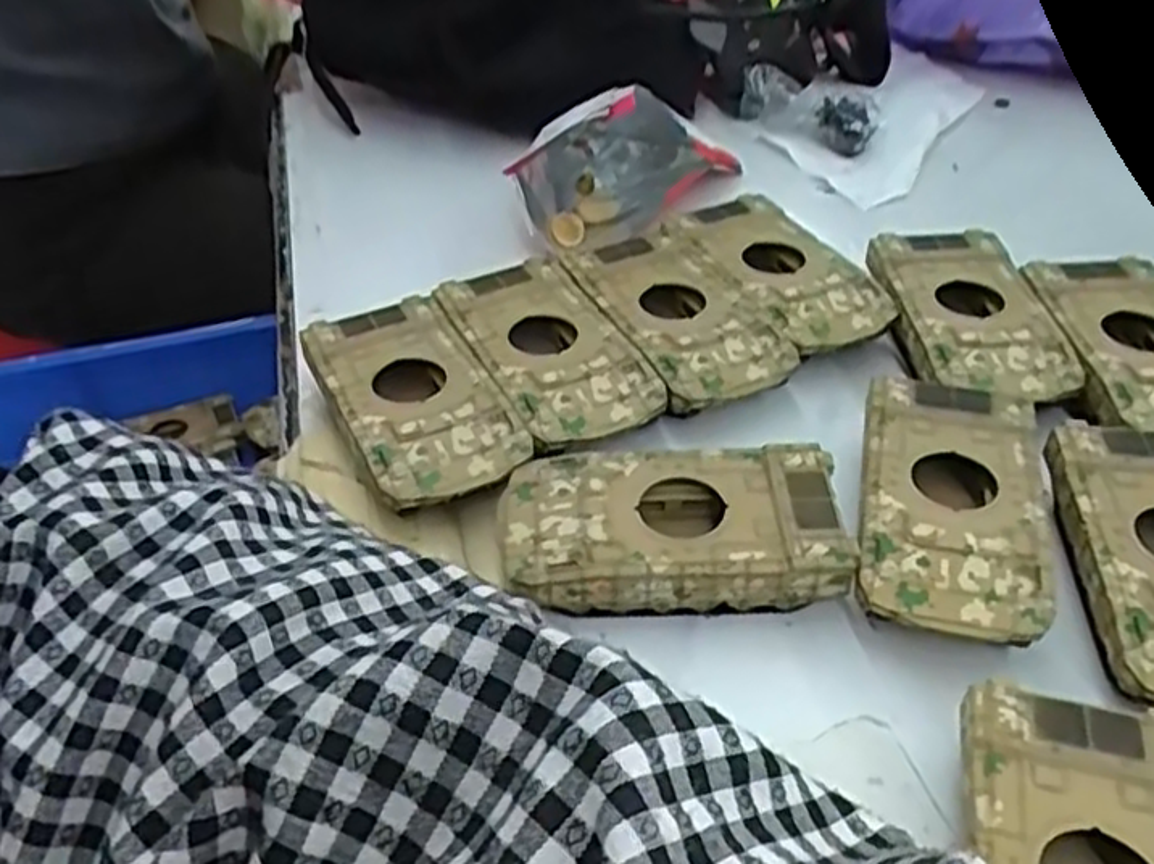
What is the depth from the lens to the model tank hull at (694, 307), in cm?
36.8
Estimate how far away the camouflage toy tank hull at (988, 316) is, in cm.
36.5
